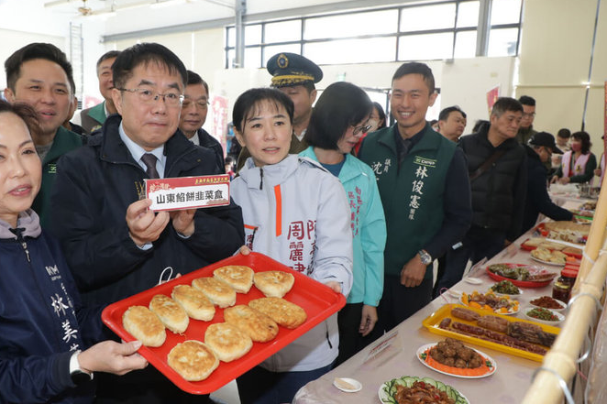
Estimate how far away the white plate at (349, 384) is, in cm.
144.7
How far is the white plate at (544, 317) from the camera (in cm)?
209.0
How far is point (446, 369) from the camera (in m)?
1.600
